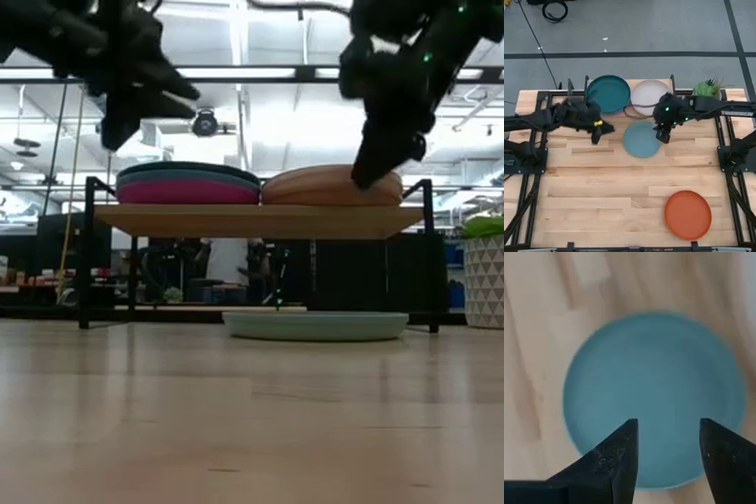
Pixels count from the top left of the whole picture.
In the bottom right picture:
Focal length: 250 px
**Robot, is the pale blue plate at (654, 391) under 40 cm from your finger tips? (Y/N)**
Y

